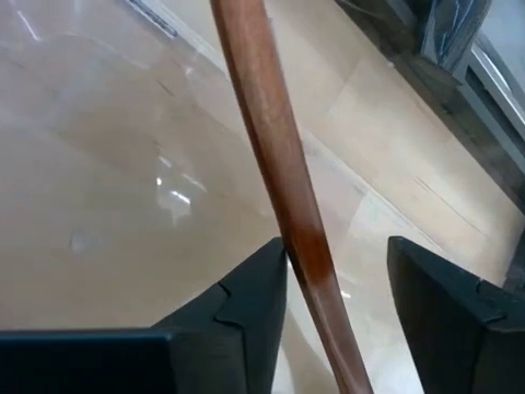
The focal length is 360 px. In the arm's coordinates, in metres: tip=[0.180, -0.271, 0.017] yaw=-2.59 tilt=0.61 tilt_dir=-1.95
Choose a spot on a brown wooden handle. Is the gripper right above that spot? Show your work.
Brown wooden handle: at (306, 262)
Where the gripper would land: (303, 244)
Error right in the picture: about -0.016 m
Error up in the picture: about 0.001 m
Picture right, in the arm's axes = (cos(yaw), sin(yaw)) = (cos(-2.59), sin(-2.59)) = (-0.852, -0.524)
Picture up, in the arm's axes = (-sin(yaw), cos(yaw)) = (0.524, -0.852)
Move = error right * picture right + error up * picture up = -0.016 * (-0.852, -0.524) + 0.001 * (0.524, -0.852) = (0.014, 0.008) m
New position = tip + move = (0.180, -0.271) + (0.014, 0.008) = (0.194, -0.263) m
Length of the move = sqrt(0.014^2 + 0.008^2) = 0.016 m
Lined up (within 0.02 m)? 0.016 < 0.02, so yes
